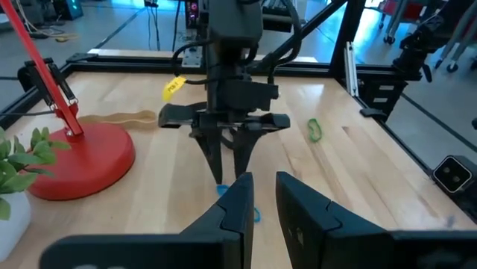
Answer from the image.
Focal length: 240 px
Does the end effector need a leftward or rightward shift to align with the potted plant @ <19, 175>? Left.
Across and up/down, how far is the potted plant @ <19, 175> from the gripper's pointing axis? Left by 20.7 centimeters, down by 4.9 centimeters.
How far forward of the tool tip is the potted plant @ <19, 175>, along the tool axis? Around 9.0 centimeters.
